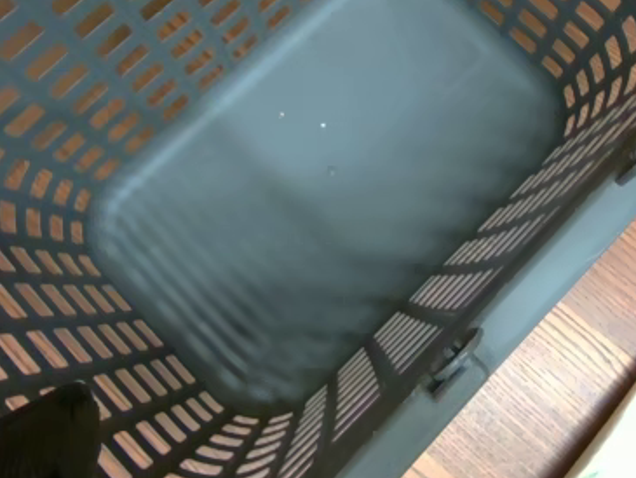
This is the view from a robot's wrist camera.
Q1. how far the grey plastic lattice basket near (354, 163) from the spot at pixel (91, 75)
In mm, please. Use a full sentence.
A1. Measured in 3D, the distance from the grey plastic lattice basket near (354, 163) to the spot at pixel (91, 75) is 192 millimetres.

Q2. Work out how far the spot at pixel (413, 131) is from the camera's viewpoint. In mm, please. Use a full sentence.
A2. The distance between the lens and the spot at pixel (413, 131) is 440 millimetres.

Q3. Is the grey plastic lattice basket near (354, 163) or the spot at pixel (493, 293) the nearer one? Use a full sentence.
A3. The grey plastic lattice basket near (354, 163) and the spot at pixel (493, 293) differ in depth, and the closer of them is the spot at pixel (493, 293).

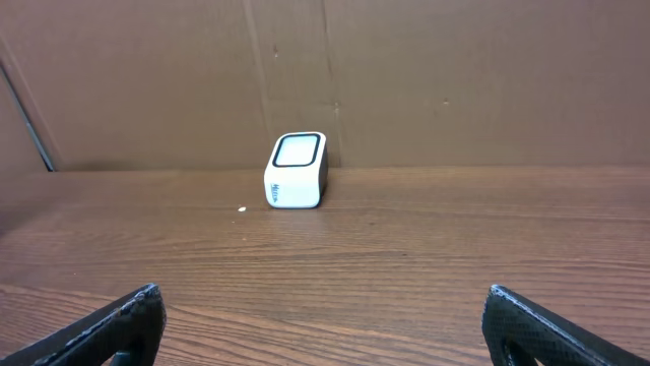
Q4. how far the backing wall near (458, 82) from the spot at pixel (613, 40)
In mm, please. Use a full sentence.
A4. Measured in 3D, the distance from the backing wall near (458, 82) to the spot at pixel (613, 40) is 206 millimetres.

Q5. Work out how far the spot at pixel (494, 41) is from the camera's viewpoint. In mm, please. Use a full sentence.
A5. The distance between the lens and the spot at pixel (494, 41) is 500 millimetres.

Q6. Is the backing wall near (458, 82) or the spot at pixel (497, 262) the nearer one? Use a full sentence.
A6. The backing wall near (458, 82) and the spot at pixel (497, 262) differ in depth, and the closer of them is the spot at pixel (497, 262).

